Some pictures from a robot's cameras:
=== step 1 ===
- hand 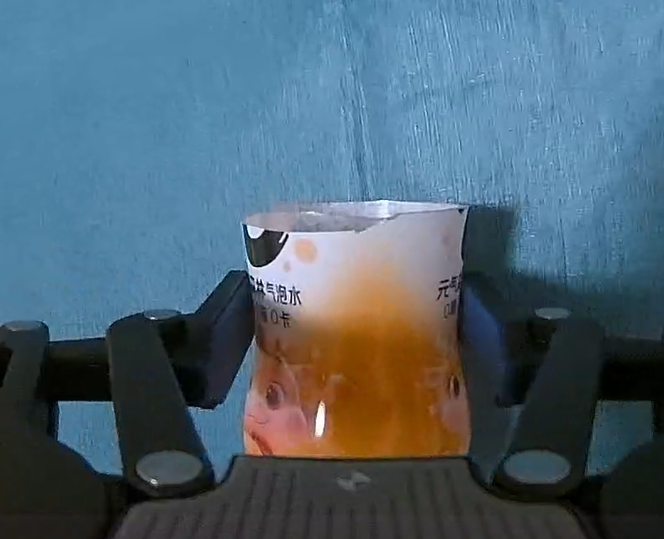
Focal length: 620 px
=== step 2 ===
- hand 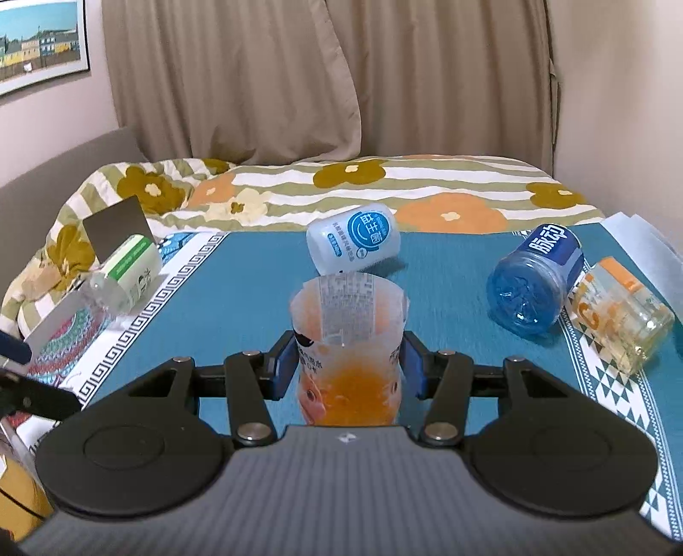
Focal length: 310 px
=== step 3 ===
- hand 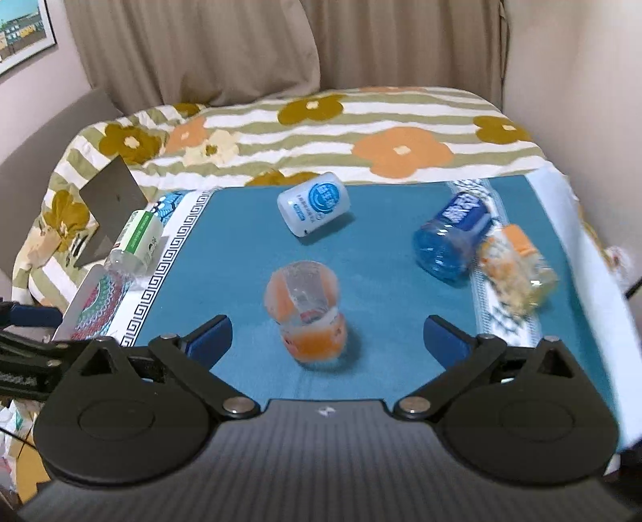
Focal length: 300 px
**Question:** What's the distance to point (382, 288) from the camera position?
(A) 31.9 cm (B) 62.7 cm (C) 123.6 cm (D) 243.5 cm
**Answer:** A

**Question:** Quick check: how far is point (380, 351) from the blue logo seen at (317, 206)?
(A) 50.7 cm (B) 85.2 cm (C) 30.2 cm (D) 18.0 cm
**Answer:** D

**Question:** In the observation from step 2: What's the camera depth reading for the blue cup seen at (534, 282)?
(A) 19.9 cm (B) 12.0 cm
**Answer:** A

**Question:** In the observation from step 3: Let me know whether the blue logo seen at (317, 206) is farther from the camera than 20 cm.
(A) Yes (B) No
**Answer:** A

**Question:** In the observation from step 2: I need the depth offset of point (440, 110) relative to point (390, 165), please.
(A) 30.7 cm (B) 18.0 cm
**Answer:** B

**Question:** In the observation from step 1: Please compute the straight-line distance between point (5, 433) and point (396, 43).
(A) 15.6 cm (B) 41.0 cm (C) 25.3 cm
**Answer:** A

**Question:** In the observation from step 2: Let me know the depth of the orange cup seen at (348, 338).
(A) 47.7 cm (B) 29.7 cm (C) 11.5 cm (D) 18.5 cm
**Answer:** C

